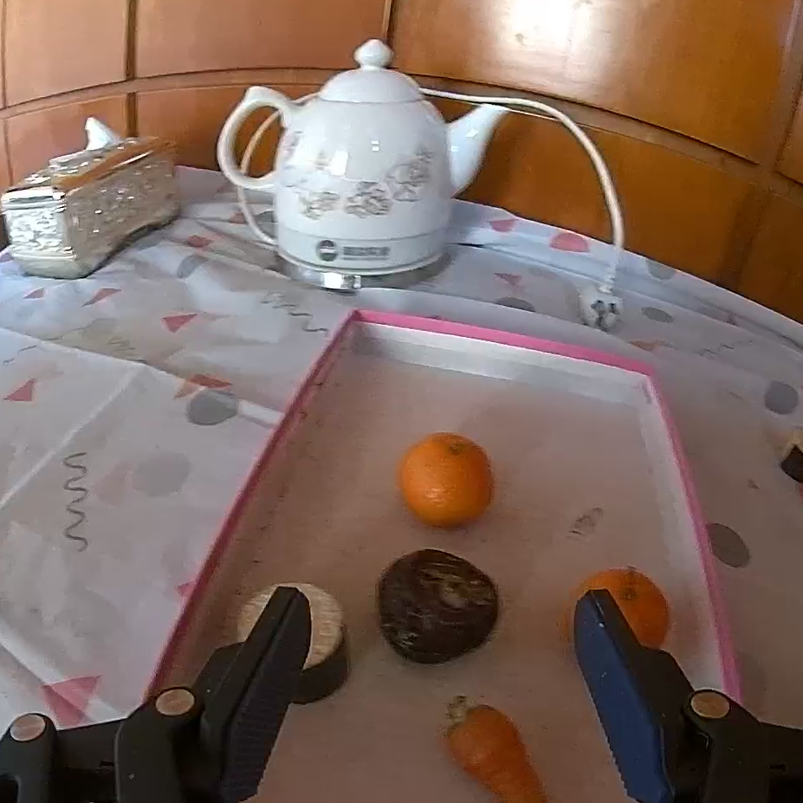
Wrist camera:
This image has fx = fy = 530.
Would you need to add to the silver tissue box at (88,206)'s x-coordinate to reach the centre's x? Return JSON.
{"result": "yes"}
First claim: the dark round fruit at (438,604) is closer to the camera than the white kettle. Second claim: the white kettle is closer to the camera than the dark round fruit at (438,604). Which should be accepted, the first claim or the second claim? Return JSON.
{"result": "the first claim"}
Which would survive longer if the image were gradually cropped from the right: the white kettle or the carrot? Return JSON.
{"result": "the white kettle"}
If some code reports x(the carrot) > x(the white kettle) for this photo, which way across the image, left or right, does its x-axis run? Return JSON.
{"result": "right"}
If I pad the canvas so the silver tissue box at (88,206) ends up centred, which side needs the extra padding, left or right? Return JSON.
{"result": "left"}
